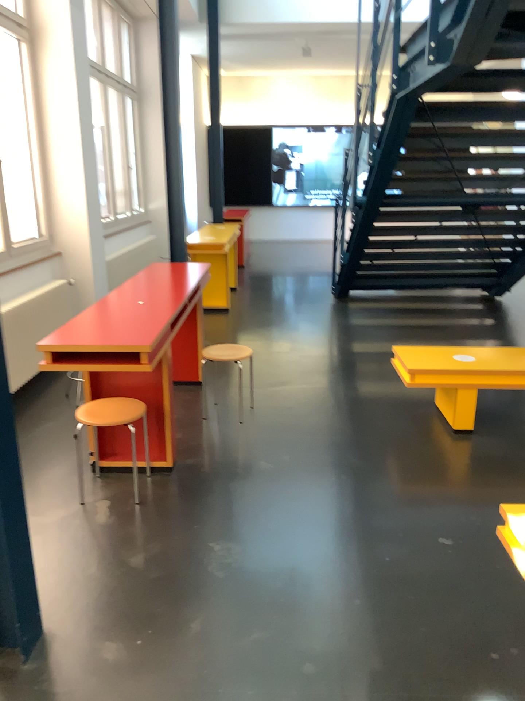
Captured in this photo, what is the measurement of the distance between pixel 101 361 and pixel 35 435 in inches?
56.2

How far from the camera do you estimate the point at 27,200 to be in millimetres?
4684

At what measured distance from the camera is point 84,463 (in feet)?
10.9

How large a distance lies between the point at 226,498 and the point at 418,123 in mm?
3329

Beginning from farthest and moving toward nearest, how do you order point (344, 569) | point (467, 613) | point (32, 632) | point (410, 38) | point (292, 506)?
point (410, 38) > point (292, 506) > point (344, 569) > point (467, 613) > point (32, 632)

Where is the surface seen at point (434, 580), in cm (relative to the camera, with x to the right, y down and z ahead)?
(71, 97, 237)

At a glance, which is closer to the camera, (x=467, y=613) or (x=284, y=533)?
(x=467, y=613)

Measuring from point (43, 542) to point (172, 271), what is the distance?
218 cm

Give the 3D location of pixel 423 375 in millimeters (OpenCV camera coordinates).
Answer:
(1025, 204, 3670)

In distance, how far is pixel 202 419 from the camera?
13.0 ft

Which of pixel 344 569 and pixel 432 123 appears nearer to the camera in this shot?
pixel 344 569

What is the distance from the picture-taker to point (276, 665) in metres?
1.97

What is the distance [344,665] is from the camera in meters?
1.97

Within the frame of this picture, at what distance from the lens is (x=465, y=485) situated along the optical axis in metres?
3.10

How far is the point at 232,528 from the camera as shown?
2.73 meters

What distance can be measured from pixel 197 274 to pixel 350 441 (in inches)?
64.3

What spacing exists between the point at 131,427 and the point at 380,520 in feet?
4.68

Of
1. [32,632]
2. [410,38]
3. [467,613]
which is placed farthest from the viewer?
[410,38]

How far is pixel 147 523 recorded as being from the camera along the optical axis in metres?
2.77

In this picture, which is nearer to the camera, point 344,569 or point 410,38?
point 344,569

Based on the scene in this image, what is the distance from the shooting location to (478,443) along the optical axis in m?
3.63

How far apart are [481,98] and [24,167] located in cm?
351

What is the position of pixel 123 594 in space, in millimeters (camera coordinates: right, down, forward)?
(-548, 994, 2303)
